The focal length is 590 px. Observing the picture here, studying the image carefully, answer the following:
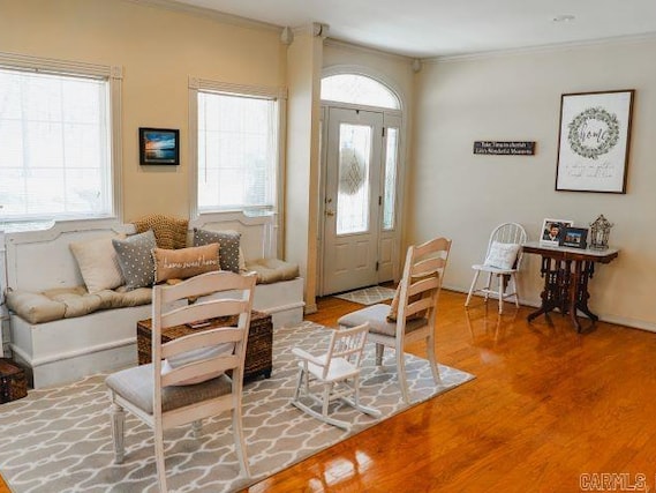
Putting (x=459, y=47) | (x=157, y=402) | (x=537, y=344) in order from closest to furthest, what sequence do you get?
(x=157, y=402), (x=537, y=344), (x=459, y=47)

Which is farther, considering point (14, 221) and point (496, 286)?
point (496, 286)

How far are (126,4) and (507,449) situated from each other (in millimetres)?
4089

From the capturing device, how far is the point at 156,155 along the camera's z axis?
4783 millimetres

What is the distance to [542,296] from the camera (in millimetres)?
5760

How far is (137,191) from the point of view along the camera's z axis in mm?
4733

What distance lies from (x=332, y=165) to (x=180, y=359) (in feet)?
12.8

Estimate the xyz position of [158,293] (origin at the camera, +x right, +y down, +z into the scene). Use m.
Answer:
(-0.67, 0.19, 2.31)

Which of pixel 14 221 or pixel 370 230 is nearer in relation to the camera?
pixel 14 221

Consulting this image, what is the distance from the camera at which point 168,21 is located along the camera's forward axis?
15.6ft

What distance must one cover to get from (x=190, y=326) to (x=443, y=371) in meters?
1.86

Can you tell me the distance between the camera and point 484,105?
649 centimetres

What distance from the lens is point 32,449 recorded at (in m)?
2.99

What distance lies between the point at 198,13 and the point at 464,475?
4069 millimetres

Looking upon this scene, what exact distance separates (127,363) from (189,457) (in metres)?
1.46

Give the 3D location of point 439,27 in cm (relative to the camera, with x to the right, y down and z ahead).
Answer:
(101, -197, 532)

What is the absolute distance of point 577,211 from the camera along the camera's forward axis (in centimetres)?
590

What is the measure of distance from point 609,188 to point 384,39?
2.62 m

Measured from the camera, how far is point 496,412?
3630mm

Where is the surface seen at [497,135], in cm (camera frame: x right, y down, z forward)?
(184, -120, 642)

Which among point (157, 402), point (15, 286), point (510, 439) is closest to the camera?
point (157, 402)

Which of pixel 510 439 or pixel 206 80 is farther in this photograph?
pixel 206 80

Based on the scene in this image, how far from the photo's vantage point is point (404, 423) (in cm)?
345
